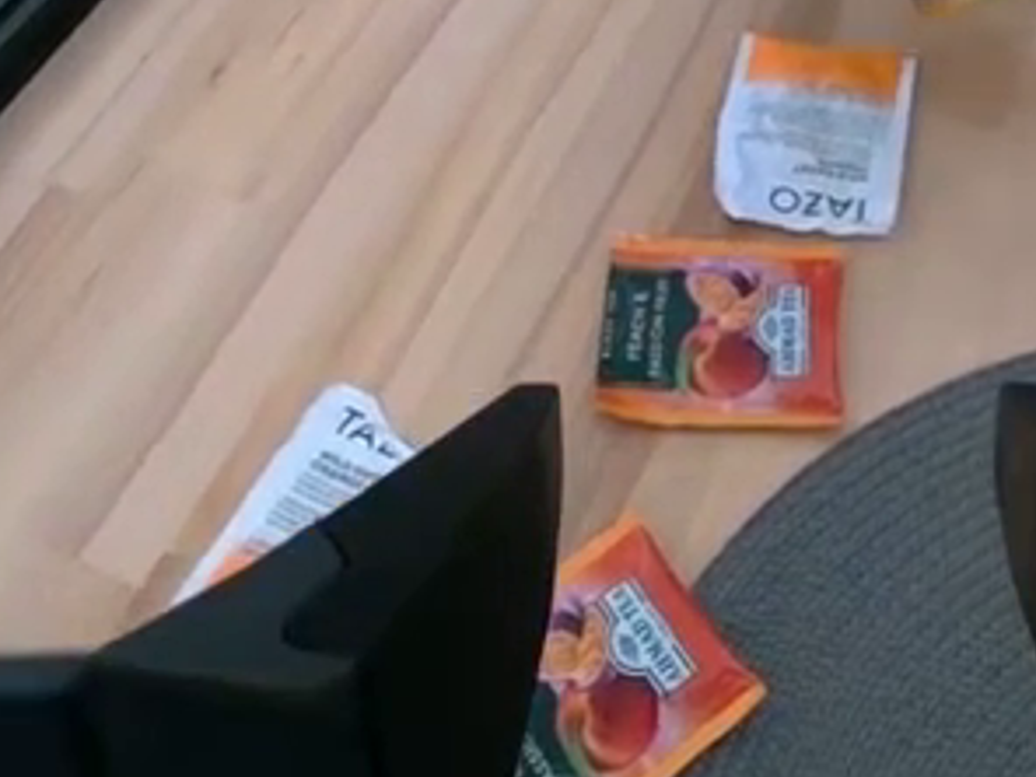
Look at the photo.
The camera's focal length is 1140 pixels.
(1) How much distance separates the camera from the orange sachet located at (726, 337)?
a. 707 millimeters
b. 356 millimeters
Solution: b.
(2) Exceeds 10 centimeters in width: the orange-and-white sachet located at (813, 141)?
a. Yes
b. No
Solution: b.
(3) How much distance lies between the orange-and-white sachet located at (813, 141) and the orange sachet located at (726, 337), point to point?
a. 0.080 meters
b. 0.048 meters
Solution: a.
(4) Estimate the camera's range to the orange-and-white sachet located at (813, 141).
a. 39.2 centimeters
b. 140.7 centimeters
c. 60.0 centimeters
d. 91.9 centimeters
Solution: a.
